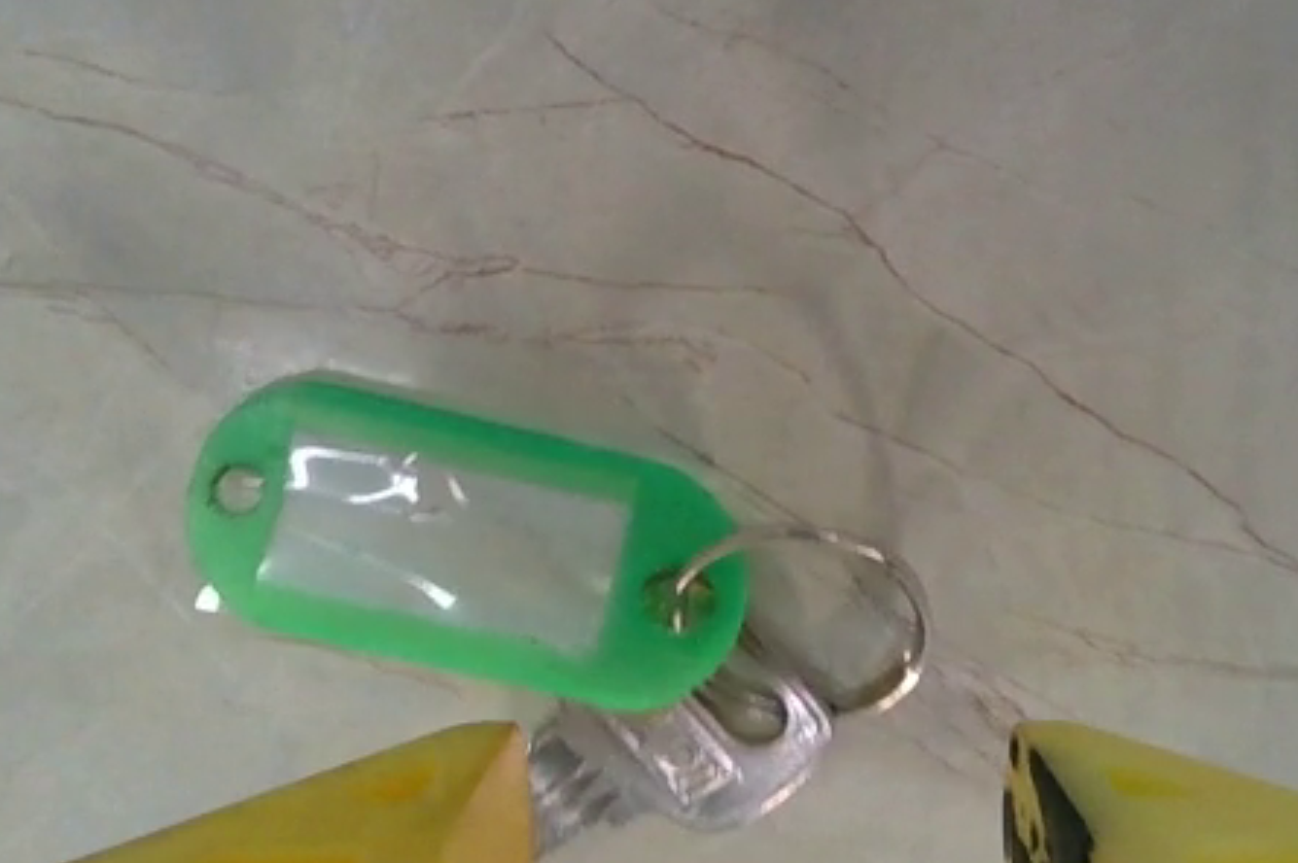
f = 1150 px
Input: how long is the green-tagged key near column 363, row 520 actually, not in the image
Give it in m.
Output: 0.050 metres
